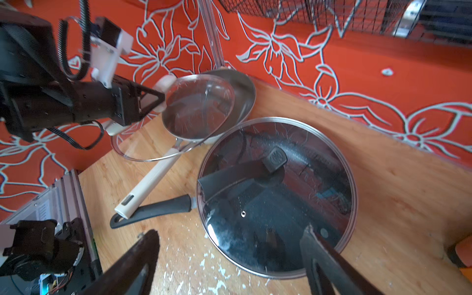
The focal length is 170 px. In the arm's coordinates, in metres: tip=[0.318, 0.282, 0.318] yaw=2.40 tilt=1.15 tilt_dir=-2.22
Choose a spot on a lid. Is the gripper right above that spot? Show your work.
Lid: at (258, 214)
Spot straight below the gripper: (258, 269)
Offset right in the image ≈ 0.007 m
Offset up in the image ≈ 0.075 m
Image right, in the arm's axes = (cos(yaw), sin(yaw)) = (cos(2.40), sin(2.40)) = (-0.737, 0.675)
Image up, in the arm's axes = (-sin(yaw), cos(yaw)) = (-0.675, -0.737)
Move = offset right × image right + offset up × image up = 0.007 × (-0.737, 0.675) + 0.075 × (-0.675, -0.737) = (-0.056, -0.051) m
Target = tip + move = (0.318, 0.282) + (-0.056, -0.051) = (0.262, 0.231) m
Distance to move = √((-0.056)² + (-0.051)²) = 0.076 m
Lined up (within 0.02 m)? 0.076 ≥ 0.02, so no
